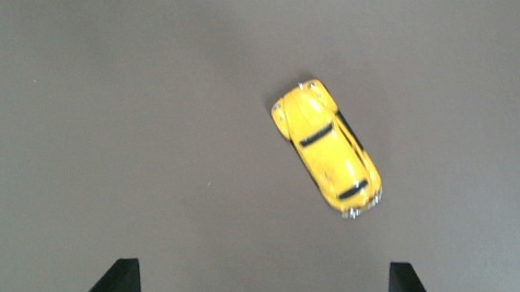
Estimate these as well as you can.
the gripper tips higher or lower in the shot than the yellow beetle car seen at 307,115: lower
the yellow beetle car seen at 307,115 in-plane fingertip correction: 2.0 cm right; 4.4 cm up
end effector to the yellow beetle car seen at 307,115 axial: 14.6 cm
